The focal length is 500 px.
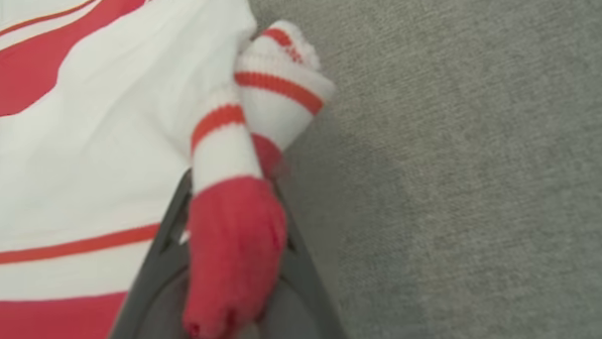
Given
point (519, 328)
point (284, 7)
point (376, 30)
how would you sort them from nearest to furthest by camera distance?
point (519, 328) → point (376, 30) → point (284, 7)

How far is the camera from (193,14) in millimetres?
147

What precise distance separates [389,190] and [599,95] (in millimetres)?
57

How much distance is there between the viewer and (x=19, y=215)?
0.468ft

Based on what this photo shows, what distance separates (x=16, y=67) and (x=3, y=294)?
0.151 m

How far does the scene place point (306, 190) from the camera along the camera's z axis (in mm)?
158

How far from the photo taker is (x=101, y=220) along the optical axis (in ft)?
0.429

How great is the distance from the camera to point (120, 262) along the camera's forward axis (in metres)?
0.126

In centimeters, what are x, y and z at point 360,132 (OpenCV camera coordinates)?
(1.8, -1.1, 15.9)

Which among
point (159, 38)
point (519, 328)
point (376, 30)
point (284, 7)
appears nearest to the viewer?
point (519, 328)

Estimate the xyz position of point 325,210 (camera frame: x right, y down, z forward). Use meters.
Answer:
(0.007, 0.012, 0.153)

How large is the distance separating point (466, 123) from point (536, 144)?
0.018 m

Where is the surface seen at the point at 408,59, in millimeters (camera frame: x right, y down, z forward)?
(33, -35, 164)

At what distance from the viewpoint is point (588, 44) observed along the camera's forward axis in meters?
0.146

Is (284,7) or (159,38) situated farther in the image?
(284,7)

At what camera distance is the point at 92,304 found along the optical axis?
123 millimetres

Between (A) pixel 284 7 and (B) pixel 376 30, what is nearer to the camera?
(B) pixel 376 30

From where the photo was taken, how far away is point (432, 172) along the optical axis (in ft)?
0.480

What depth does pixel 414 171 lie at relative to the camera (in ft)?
0.486

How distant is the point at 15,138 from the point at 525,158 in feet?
0.513

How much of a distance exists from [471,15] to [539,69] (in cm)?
2.8

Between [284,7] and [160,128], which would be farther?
[284,7]

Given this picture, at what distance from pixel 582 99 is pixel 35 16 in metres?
0.258
